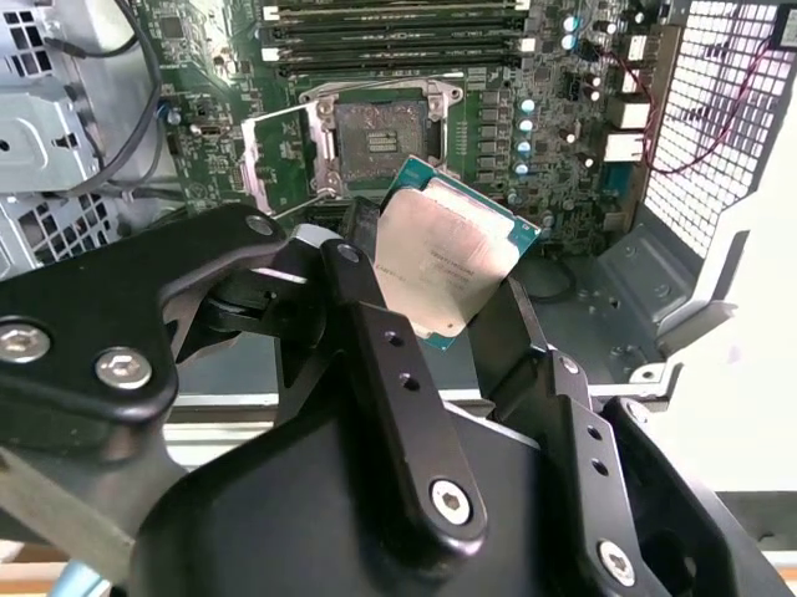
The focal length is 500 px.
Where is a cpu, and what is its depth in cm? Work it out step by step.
Position in the image: (451, 248)
Edges: (378, 222), (494, 290)
Size in the image = √((494 - 378)² + (290 - 222)²) = 134 px
Physical size ≈ 4.2 cm
Distance = focal length · physical size / size in the image = 500 · 4.2 / 134 = 15.7 cm
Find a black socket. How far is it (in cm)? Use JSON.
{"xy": [372, 131], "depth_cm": 32.0}
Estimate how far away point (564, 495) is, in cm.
7.7
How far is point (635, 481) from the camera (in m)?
0.10
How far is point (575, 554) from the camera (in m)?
0.07
